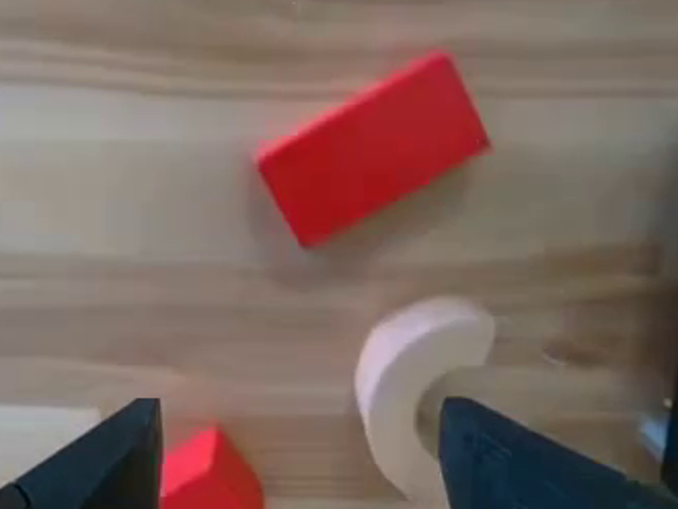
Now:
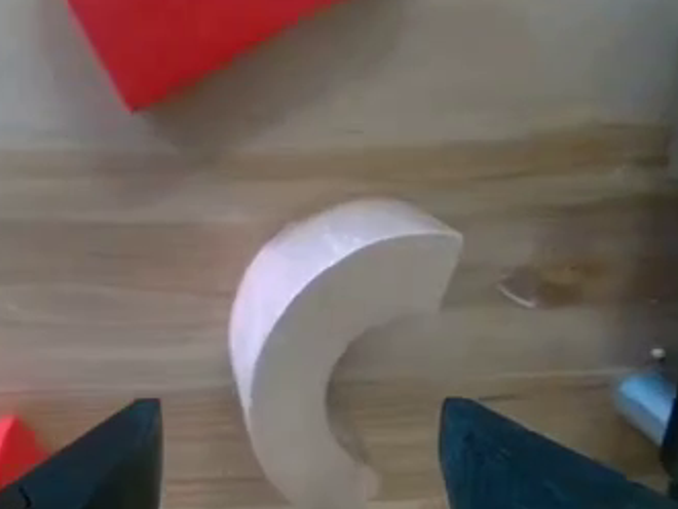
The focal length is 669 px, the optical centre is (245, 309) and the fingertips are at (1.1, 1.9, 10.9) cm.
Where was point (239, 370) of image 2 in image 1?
[361, 403]
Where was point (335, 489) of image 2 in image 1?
[430, 488]
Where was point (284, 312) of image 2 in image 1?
[387, 366]
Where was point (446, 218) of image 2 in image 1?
[494, 308]
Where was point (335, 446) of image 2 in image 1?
[430, 454]
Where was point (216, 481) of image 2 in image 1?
[356, 479]
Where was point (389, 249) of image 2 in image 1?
[451, 327]
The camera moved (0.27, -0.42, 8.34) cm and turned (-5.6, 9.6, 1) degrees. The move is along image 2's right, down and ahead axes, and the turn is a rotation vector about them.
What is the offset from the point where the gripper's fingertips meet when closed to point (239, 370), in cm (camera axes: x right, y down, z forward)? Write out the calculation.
Match in image 1: (361, 403)
Lens distortion: small
With the camera's turn undone = (361, 403) rotated by (5.6, -9.6, -1) degrees = (248, 335)
Shift in y = 335 - 370 = -35 px
Pixels from centre = 335 - 309 = 26 px
Depth = (focal length · move down - pixels from centre · move ahead) / shift = (669 · (-0.42) - 26 · 8.34) / (-35) = (-280.98 - 216.84) / (-35) = -497.82 / (-35) = 14.2 cm
Right of the camera = (x - centre x) · depth / focal length = (239 - 245) · 14.2 / 669 = -0.1 cm
Down from the camera = (y - centre y) · depth / focal length = (370 - 309) · 14.2 / 669 = 1.3 cm
Offset = (right, down, depth) - fingertips = (-0.1, 1.3, 14.2) - (1.1, 1.9, 10.9) = (-1.2, -0.6, 3.3) cm
Would the fingertips close on that exact spot? no
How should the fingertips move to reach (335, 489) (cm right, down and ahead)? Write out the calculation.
Match in image 1: (430, 488)
Lens distortion: small
With the camera's turn undone = (430, 488) rotated by (5.6, -9.6, -1) degrees = (313, 413)
Shift in y = 413 - 489 = -76 px
Pixels from centre = 413 - 309 = 104 px
Depth = (focal length · move down - pixels from centre · move ahead) / shift = (669 · (-0.42) - 104 · 8.34) / (-76) = (-280.98 - 867.36) / (-76) = -1148.34 / (-76) = 15.1 cm
Right of the camera = (x - centre x) · depth / focal length = (335 - 245) · 15.1 / 669 = 2.0 cm
Down from the camera = (y - centre y) · depth / focal length = (489 - 309) · 15.1 / 669 = 4.1 cm
Offset = (right, down, depth) - fingertips = (2.0, 4.1, 15.1) - (1.1, 1.9, 10.9) = (0.9, 2.2, 4.2) cm
Would the fingertips close on that exact spot? no
